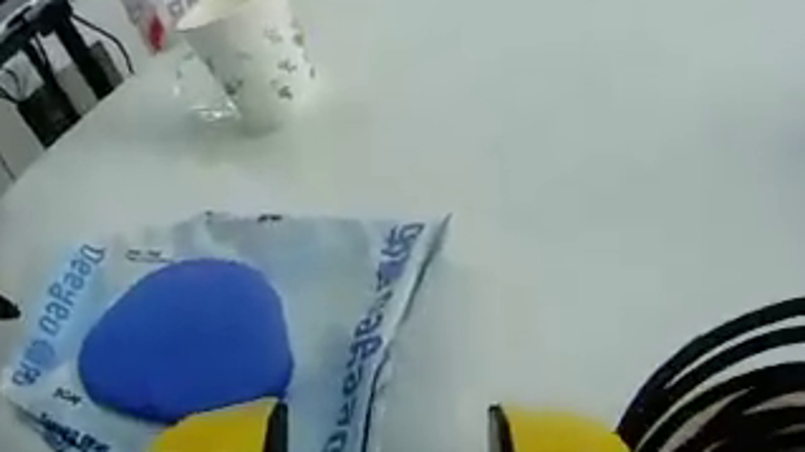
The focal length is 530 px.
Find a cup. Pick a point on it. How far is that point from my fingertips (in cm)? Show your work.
Where the fingertips would meet: pixel (431, 397), depth: about 12.8 cm
Cup: pixel (246, 36), depth: about 28.2 cm
Forward = object depth - fingertip depth = 28.2 - 12.8 = 15.4 cm
Right of the fingertips: about -9.0 cm
Down from the fingertips: about -13.5 cm
Total distance = sqrt(forward^2 + right^2 + down^2) = sqrt(15.4^2 + (-9.0)^2 + (-13.5)^2) = 22.4 cm
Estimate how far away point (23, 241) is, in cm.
35.1
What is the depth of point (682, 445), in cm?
10.2
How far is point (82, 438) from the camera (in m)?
0.171
